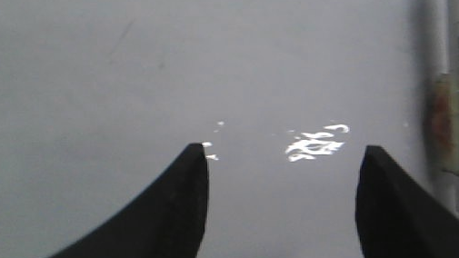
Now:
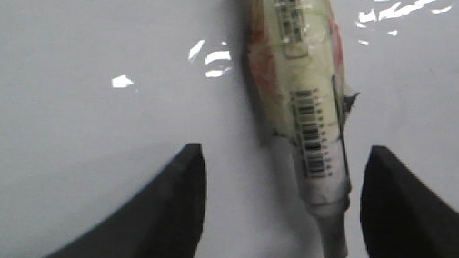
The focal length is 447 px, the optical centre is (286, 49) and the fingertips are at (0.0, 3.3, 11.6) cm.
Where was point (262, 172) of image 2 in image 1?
[431, 194]
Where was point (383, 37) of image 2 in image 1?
out of view
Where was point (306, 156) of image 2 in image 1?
out of view
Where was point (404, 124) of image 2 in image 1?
out of view
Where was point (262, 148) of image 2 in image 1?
[430, 182]
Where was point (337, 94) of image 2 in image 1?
out of view
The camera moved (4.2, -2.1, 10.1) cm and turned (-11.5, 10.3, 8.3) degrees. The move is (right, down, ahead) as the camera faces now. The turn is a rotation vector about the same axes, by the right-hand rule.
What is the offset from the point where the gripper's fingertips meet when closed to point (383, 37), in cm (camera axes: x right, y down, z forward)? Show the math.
Match in image 1: out of view, so can't triangulate
Depth ≈ 15.7 cm
Right of the camera = (x − centre x) × depth ÷ focal length = (383 − 286) × 15.7 ÷ 447 = 3.4 cm
Down from the camera = (y − centre y) × depth ÷ focal length = (37 − 49) × 15.7 ÷ 447 = -0.4 cm
From the fingertips = (right, down, depth) − fingertips = (3.4, -0.4, 15.7) − (0.0, 3.3, 11.6) = (3.4, -3.7, 4.1) cm
Between the fingers? no
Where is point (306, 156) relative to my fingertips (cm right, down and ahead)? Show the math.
Match in image 1: out of view, so can't triangulate
Depth ≈ 12.1 cm
Right of the camera = (x − centre x) × depth ÷ focal length = (306 − 286) × 12.1 ÷ 447 = 0.5 cm
Down from the camera = (y − centre y) × depth ÷ focal length = (156 − 49) × 12.1 ÷ 447 = 2.9 cm
From the fingertips = (right, down, depth) − fingertips = (0.5, 2.9, 12.1) − (0.0, 3.3, 11.6) = (0.5, -0.4, 0.5) cm
Between the fingers? maybe
